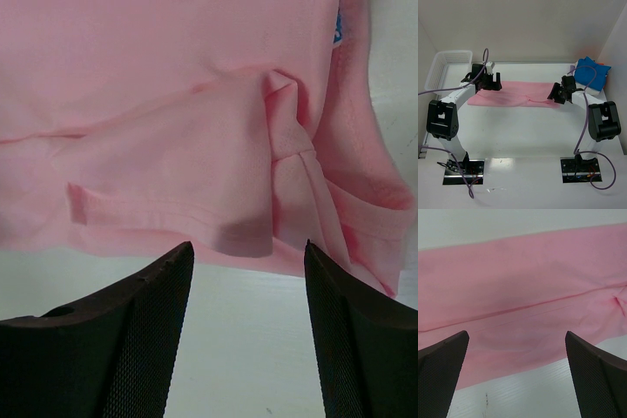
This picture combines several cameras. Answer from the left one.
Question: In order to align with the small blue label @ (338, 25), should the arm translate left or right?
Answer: Right.

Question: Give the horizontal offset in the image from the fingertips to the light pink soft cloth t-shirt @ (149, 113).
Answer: Left 5.8 cm.

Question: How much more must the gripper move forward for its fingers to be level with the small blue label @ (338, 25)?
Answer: 6.9 cm.

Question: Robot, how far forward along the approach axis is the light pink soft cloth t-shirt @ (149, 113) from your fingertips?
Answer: 8.3 cm.

